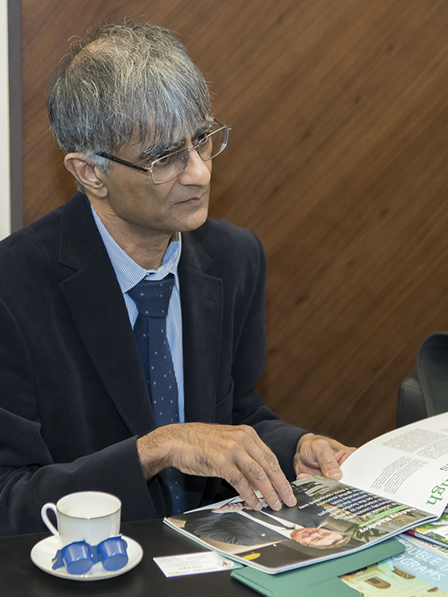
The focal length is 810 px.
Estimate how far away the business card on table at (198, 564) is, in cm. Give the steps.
Edge pixels: (163, 572), (241, 564)
Physical size ~ 9.5 cm
Size in pixels = sqrt((241 - 163)**2 + (572 - 564)**2) = 78 px
Depth = focal length * physical size / size in pixels = 810 * 9.5 / 78 = 98.7 cm
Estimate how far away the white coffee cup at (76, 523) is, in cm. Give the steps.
Edge pixels: (41, 518), (120, 518)
Physical size ~ 9.4 cm
Size in pixels = 120 - 41 = 79 px
Depth = focal length * physical size / size in pixels = 810 * 9.4 / 79 = 96.4 cm
